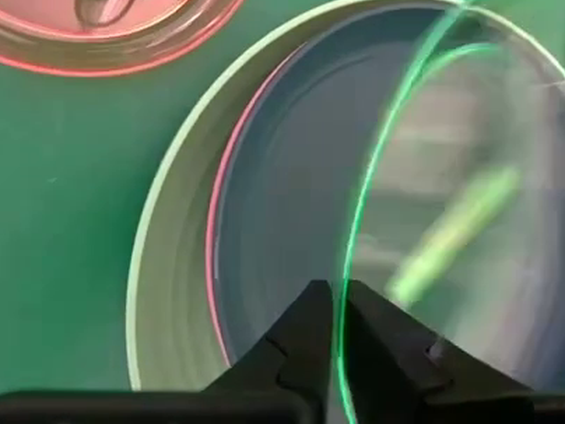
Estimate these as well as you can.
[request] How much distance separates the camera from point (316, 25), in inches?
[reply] Approx. 6.8 inches
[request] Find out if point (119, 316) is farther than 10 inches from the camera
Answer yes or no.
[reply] No
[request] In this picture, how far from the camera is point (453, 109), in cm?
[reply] Approx. 20.6 centimetres
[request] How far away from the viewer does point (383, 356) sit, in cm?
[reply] Approx. 7.2 centimetres
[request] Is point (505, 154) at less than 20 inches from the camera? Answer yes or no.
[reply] Yes
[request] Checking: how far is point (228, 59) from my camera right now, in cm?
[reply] Approx. 20.0 centimetres
